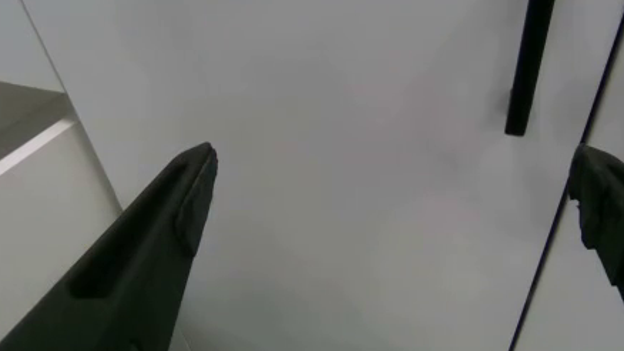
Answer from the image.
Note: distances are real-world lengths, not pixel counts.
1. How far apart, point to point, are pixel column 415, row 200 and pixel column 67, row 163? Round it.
Straight line: 0.33 m.
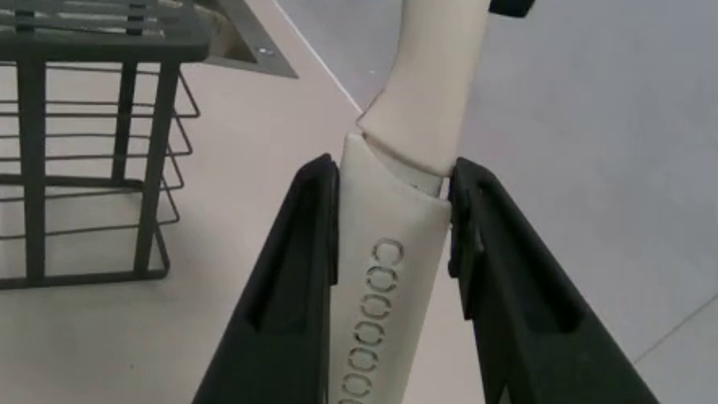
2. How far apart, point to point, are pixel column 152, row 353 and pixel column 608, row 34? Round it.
Straight line: 0.52 m.
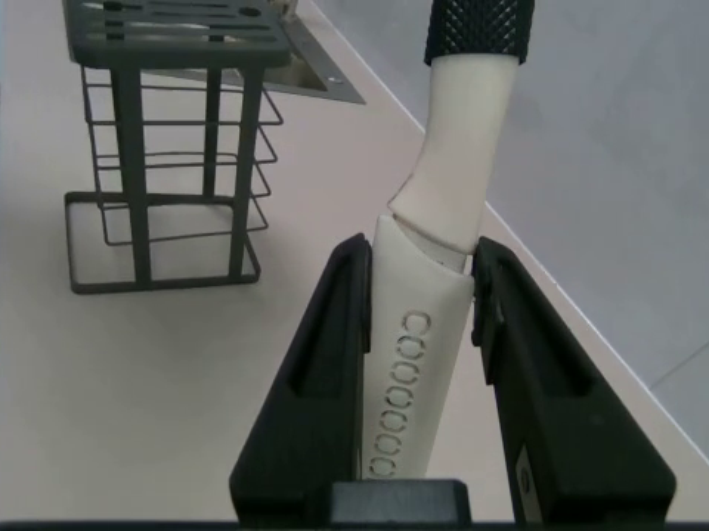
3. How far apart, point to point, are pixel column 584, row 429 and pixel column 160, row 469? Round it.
Straight line: 0.31 m.
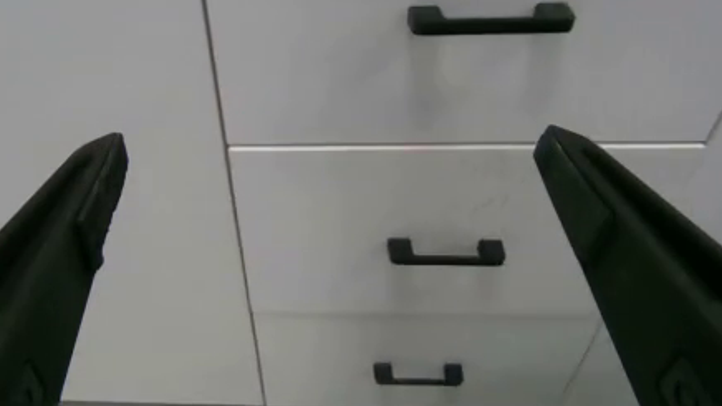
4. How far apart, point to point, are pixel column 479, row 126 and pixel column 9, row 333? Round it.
Straight line: 0.40 m.
